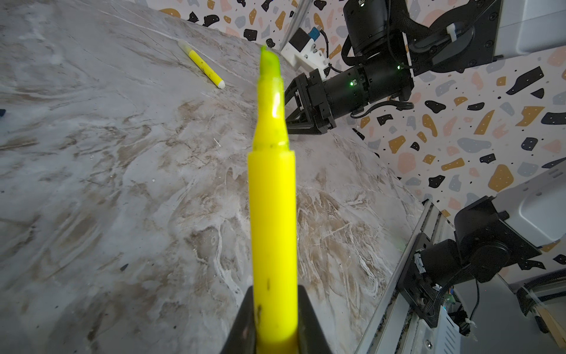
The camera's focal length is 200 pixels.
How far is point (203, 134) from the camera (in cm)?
30.1
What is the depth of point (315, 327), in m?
0.06
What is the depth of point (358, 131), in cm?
70.2
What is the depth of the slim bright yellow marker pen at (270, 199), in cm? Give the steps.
True size ≈ 1.3 cm
Edges: (249, 200), (295, 199)
Size in pixels = √((295 − 249)² + (200 − 199)²) = 46 px
Depth = focal length × true size ÷ size in pixels = 200 × 1.3 ÷ 46 = 5.7 cm
